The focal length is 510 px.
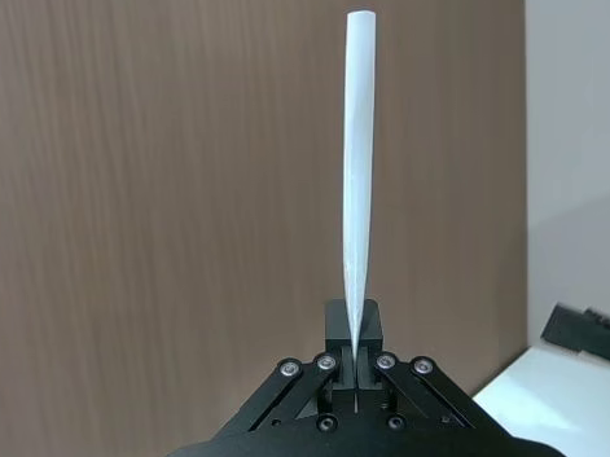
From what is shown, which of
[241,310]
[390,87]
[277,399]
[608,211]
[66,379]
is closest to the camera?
[277,399]

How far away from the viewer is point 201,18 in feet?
1.158

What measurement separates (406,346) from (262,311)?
8.33 inches

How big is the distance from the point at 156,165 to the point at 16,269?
0.338ft

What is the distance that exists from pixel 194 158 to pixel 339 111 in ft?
0.501

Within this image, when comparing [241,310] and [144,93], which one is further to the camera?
[241,310]

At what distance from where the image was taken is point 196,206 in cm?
36.7

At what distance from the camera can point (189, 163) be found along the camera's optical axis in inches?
14.19

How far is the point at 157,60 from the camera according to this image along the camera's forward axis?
13.19 inches

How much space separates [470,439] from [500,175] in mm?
619

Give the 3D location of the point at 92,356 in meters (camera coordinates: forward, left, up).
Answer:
(0.329, 0.132, -0.080)

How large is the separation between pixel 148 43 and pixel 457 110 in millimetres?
379

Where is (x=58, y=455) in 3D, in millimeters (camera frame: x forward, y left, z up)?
(322, 149, -137)

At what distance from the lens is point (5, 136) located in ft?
0.929

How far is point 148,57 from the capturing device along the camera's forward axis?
331 mm

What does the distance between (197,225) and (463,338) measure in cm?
41.5

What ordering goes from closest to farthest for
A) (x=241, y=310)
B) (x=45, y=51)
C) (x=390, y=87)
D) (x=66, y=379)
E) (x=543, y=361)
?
(x=45, y=51)
(x=66, y=379)
(x=241, y=310)
(x=390, y=87)
(x=543, y=361)

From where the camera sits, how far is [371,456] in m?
0.103

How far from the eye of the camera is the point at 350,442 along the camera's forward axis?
4.20 inches

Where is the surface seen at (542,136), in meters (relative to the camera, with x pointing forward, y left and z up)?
(0.695, -0.334, 0.129)

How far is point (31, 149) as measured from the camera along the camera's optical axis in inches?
11.50

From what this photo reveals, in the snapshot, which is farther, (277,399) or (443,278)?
(443,278)

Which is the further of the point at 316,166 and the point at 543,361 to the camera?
the point at 543,361
